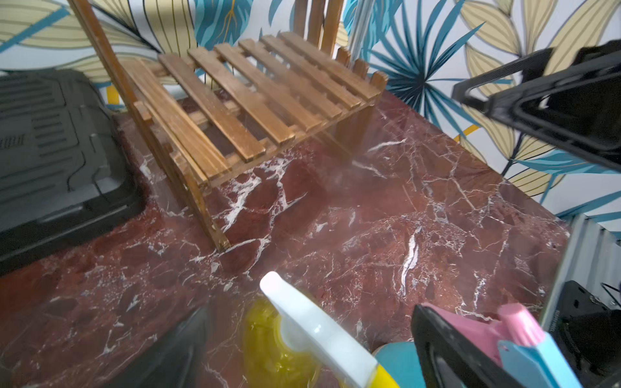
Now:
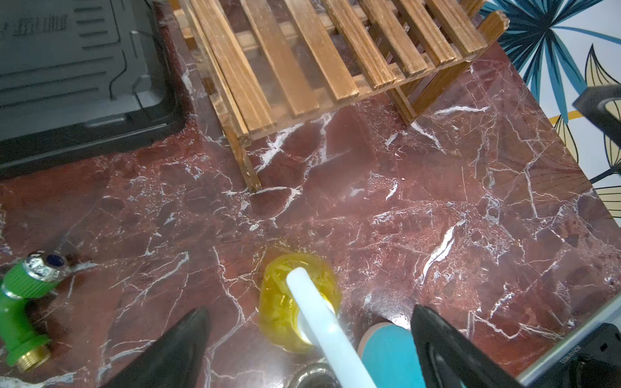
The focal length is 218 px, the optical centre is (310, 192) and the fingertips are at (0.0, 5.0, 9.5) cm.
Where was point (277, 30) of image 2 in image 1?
[221, 106]
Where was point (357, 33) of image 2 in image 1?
[286, 100]
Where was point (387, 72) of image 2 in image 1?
[314, 120]
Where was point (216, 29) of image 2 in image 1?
[170, 112]
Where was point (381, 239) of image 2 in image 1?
[354, 263]
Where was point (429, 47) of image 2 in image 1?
[341, 100]
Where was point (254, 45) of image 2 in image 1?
[204, 119]
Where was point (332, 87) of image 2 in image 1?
[273, 135]
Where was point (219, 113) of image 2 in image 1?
[179, 164]
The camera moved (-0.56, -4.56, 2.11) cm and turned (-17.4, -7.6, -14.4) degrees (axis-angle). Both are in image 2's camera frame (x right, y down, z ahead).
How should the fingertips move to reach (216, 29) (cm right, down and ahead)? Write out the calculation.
In image 1: (170, 112)
Lens distortion: small, but non-square pixels can throw off triangulation
Depth by eye ≈ 18.7 cm
Right of the camera ≈ -8.1 cm
Down from the camera ≈ -13.2 cm
Offset = (right, down, depth) − fingertips = (-8.1, -13.2, 18.7) − (0.0, 5.0, 9.5) = (-8.1, -18.2, 9.2) cm
Between the fingers? no
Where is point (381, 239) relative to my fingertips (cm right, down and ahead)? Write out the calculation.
In image 1: (354, 263)
Lens distortion: small
Corrected for the turn = (354, 263) rotated by (17.4, 7.6, 14.4) degrees = (371, 208)
Shift in y = 208 − 239 = -31 px
Pixels from centre = 208 − 192 = 16 px
Depth = (focal length × move down − pixels from centre × move ahead) / shift = (218 × (-4.56) − 16 × 2.11) / (-31) = (-994.08 − 33.76) / (-31) = -1027.84 / (-31) = 33.2 cm
Right of the camera ≈ 10.8 cm
Down from the camera ≈ 6.6 cm
Offset = (right, down, depth) − fingertips = (10.8, 6.6, 33.2) − (0.0, 5.0, 9.5) = (10.8, 1.6, 23.7) cm
Between the fingers? no
